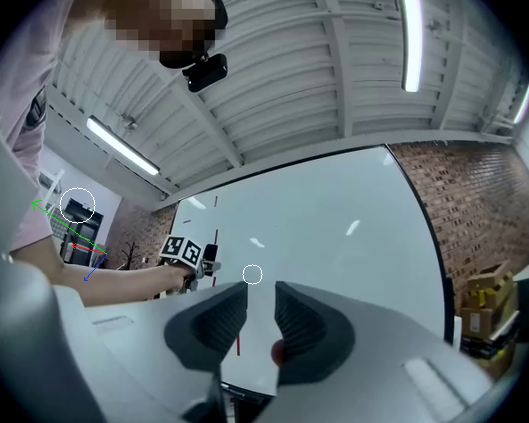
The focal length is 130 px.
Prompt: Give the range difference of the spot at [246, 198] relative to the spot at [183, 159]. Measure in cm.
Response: -131

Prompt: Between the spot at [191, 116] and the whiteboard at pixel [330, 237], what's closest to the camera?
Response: whiteboard at pixel [330, 237]

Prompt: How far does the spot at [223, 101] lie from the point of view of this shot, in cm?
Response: 126

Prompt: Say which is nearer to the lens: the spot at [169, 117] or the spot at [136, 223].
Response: spot at [169, 117]

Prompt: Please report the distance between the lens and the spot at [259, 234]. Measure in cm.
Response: 49

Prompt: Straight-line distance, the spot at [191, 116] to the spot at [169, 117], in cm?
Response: 29

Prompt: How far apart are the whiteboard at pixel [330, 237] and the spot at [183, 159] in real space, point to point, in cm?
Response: 233

